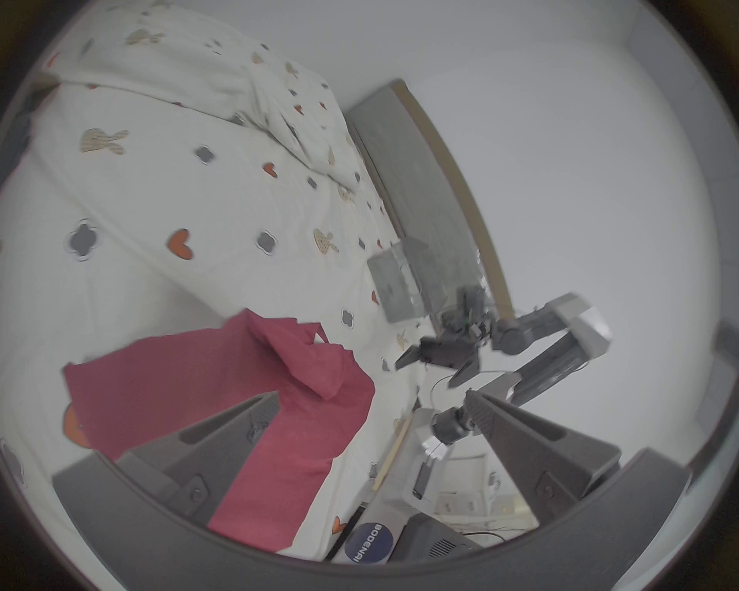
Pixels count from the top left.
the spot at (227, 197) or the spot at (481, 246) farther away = the spot at (481, 246)
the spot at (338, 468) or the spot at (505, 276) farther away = the spot at (505, 276)
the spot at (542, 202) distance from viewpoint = 79 cm
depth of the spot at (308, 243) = 40 cm
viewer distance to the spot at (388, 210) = 99 cm
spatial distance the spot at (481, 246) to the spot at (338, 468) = 101 cm
